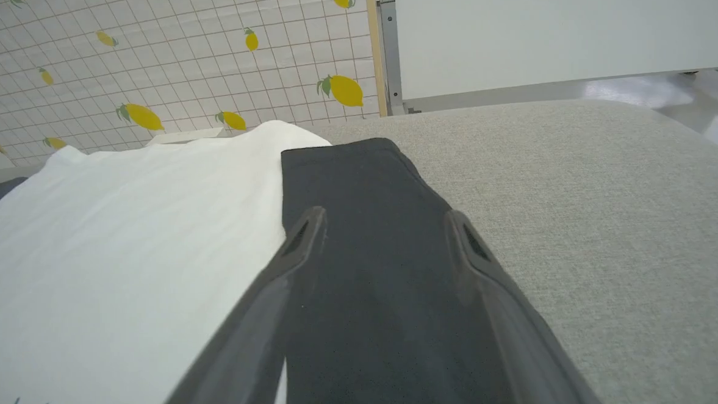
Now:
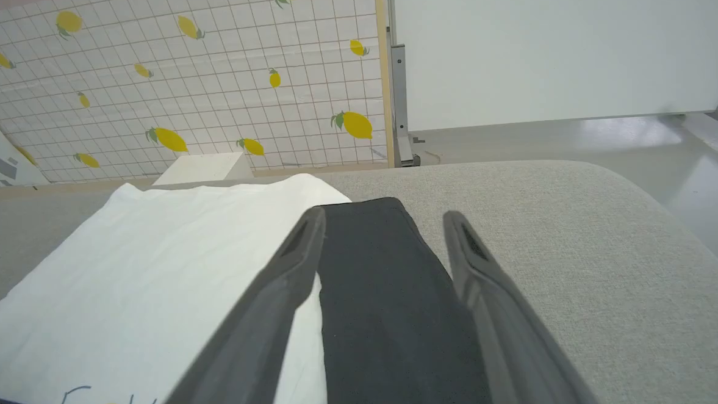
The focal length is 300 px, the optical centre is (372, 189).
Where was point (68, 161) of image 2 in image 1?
[38, 147]
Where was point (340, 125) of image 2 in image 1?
[328, 91]
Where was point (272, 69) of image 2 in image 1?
[248, 29]
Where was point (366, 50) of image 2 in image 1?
[351, 2]
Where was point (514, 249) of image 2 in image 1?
[546, 188]
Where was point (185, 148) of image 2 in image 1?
[161, 126]
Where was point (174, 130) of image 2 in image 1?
[147, 106]
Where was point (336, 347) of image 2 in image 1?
[305, 324]
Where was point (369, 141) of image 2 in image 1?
[360, 109]
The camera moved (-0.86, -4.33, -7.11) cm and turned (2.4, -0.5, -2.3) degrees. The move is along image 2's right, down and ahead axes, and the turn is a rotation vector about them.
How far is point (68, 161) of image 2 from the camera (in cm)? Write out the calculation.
In image 1: (38, 147)
Lens distortion: too large to triangulate
Depth: about 100.1 cm
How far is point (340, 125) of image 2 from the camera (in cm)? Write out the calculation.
In image 1: (328, 91)
Lens distortion: small
With the camera's turn undone = (328, 91) rotated by (-2.4, 0.5, 2.3) degrees = (335, 103)
Parallax in y = 103 - 125 = -22 px
Pixels from centre = 103 - 189 = -86 px
Depth = (focal length * move down - pixels from centre * move ahead) / parallax = (300 * (-4.33) - (-86) * (-7.11)) / (-22) = (-1299 - 611.46) / (-22) = -1910.46 / (-22) = 86.8 cm
